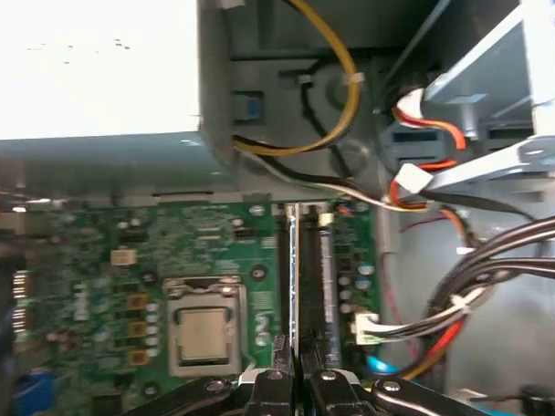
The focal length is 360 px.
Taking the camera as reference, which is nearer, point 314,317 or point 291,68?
point 314,317

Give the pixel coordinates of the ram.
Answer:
(294, 278)

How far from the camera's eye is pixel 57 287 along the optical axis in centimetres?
24.5

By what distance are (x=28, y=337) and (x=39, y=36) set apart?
0.207 meters

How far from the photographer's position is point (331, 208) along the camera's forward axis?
0.253 metres

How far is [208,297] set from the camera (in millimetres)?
243

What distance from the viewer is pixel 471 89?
0.189 m

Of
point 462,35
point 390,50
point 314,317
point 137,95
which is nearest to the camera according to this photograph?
point 137,95

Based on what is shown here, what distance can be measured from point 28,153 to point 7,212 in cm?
11.9

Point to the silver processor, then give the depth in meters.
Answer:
(204,332), 0.239 meters

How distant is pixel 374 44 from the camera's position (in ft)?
0.829

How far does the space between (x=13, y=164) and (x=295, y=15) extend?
0.170 meters

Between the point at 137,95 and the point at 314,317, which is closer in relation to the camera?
the point at 137,95

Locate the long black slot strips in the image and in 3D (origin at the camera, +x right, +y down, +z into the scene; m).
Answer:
(309, 258), at (0.022, 0.034, 0.243)

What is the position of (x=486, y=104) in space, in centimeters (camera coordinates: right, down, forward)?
(12.3, -6.1, 21.3)

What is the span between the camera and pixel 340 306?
24.0 cm

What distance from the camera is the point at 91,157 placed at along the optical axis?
14.1 centimetres

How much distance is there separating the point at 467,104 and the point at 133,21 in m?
0.185

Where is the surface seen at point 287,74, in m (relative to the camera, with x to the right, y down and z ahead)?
(0.007, -0.101, 0.273)

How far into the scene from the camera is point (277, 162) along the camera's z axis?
0.813 feet
